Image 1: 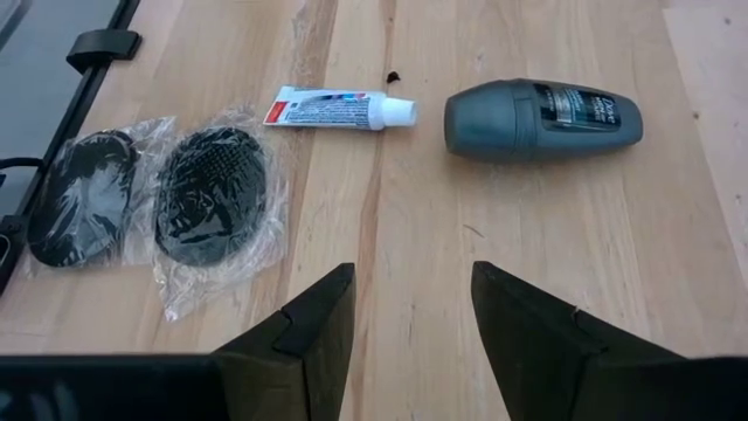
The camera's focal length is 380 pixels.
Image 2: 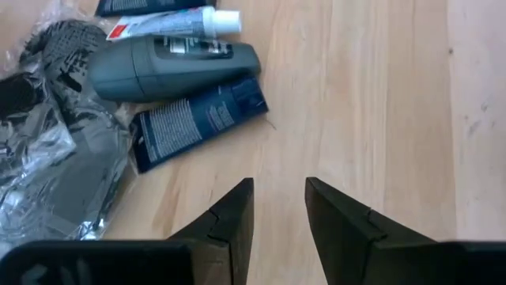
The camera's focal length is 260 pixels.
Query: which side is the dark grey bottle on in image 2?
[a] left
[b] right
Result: a
